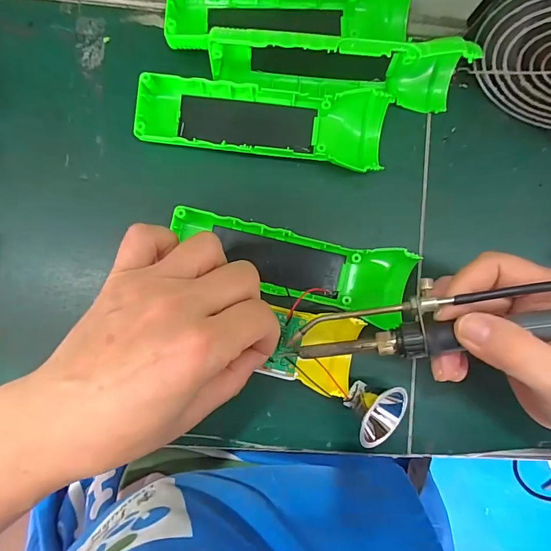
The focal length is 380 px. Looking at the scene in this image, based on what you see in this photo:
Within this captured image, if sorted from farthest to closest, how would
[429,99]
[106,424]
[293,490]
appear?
[429,99] > [293,490] > [106,424]

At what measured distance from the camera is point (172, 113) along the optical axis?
10.06 inches

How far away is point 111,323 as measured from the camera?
0.174 metres

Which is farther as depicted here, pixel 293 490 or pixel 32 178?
pixel 32 178

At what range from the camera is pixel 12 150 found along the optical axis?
257 millimetres

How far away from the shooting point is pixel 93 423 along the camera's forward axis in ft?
0.516

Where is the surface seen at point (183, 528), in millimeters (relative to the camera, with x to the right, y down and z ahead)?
(-36, 100, 151)

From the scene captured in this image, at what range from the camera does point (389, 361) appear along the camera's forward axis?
0.267m

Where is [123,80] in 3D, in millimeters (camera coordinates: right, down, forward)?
(-105, -135, 263)

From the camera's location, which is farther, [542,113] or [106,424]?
[542,113]

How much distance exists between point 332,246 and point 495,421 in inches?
6.85

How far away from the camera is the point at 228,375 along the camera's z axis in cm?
20.0

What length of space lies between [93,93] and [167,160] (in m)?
0.069

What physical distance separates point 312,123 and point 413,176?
0.082 meters

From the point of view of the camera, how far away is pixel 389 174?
10.59 inches

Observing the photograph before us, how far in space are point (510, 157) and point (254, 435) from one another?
0.887 feet

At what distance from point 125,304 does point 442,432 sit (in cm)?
23.3

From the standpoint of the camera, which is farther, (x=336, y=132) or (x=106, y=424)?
(x=336, y=132)

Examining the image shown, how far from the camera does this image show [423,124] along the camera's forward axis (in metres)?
0.272

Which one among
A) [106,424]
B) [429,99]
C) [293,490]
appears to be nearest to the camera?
[106,424]

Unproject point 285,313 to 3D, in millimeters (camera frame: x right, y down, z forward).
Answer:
(6, 24, 240)

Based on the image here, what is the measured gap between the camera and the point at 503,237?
0.280 m

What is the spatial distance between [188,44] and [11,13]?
4.92 inches
